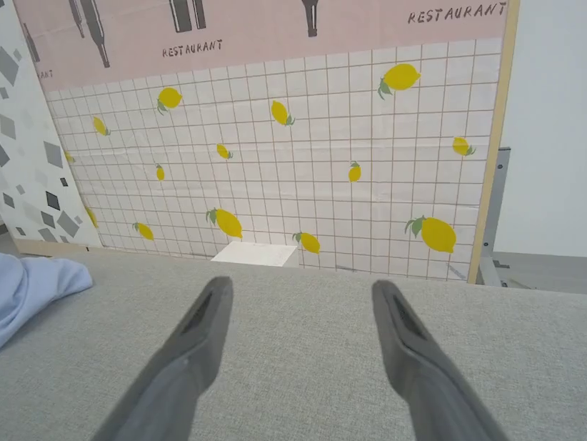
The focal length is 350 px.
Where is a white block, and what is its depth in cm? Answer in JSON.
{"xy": [243, 252], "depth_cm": 102.4}
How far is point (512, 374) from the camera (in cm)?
26.6
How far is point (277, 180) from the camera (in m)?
0.950
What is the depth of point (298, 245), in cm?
102.4
